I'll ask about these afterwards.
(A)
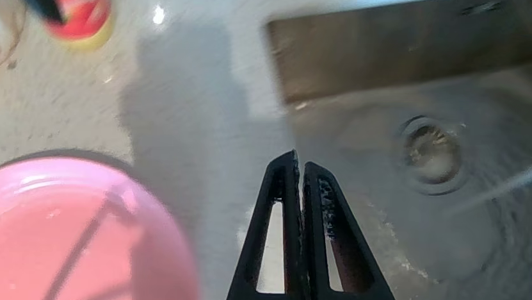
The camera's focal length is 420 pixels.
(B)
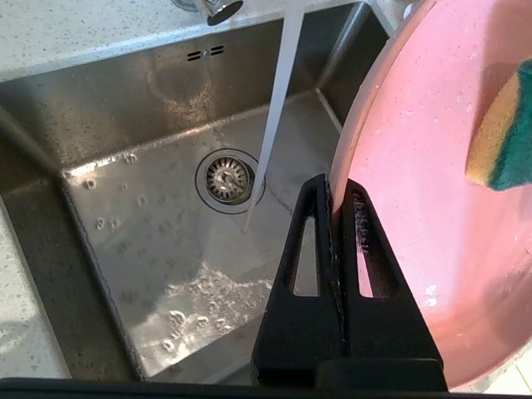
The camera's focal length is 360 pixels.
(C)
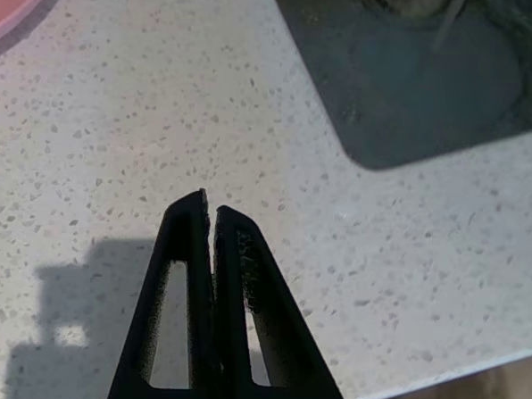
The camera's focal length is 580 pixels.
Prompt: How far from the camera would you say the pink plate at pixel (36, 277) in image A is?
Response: 292mm.

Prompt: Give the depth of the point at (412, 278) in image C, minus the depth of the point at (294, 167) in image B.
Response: -371mm.

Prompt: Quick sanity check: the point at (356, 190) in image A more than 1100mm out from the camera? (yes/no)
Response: No.

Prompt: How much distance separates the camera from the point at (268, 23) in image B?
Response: 490mm.

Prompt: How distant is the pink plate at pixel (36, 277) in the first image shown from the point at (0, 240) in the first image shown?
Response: 39mm.

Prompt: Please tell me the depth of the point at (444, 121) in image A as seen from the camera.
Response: 628mm.

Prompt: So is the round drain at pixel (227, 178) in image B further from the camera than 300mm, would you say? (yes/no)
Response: Yes.

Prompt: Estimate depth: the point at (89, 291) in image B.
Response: 474mm.

